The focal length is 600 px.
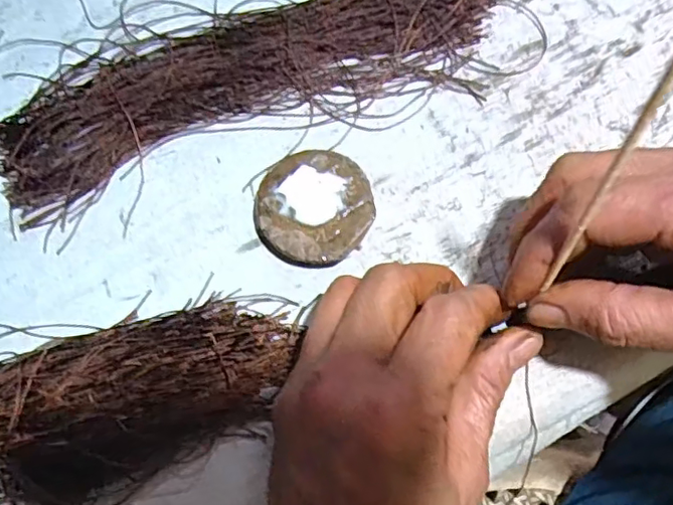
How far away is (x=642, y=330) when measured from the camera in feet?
0.601

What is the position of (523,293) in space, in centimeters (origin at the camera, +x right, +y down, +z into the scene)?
(6.3, 1.4, 20.0)

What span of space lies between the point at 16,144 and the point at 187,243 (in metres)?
0.097

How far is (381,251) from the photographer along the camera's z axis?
0.830 ft

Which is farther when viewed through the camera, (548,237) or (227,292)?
(227,292)

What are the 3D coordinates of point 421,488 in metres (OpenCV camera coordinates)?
(0.026, 0.071, 0.177)

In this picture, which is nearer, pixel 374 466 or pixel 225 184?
pixel 374 466

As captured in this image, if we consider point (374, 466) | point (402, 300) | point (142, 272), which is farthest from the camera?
point (142, 272)

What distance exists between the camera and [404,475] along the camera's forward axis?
0.574 feet

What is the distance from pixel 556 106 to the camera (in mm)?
264

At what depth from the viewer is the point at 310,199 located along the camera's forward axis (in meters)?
0.250

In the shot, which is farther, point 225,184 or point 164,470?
point 225,184

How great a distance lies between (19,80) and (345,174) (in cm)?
16.9

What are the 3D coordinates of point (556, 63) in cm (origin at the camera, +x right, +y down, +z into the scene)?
(9.8, -8.3, 26.8)

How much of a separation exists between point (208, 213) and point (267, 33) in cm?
8.9

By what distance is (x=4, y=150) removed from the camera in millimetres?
284

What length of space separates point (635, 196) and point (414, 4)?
150mm

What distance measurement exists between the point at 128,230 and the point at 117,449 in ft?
0.304

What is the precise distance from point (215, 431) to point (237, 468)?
0.056ft

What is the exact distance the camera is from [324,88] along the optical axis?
0.276 meters

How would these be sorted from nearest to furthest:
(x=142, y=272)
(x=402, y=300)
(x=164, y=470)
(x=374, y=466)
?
(x=374, y=466) → (x=402, y=300) → (x=164, y=470) → (x=142, y=272)

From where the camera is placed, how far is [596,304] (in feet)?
0.624

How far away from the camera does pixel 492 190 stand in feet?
0.838
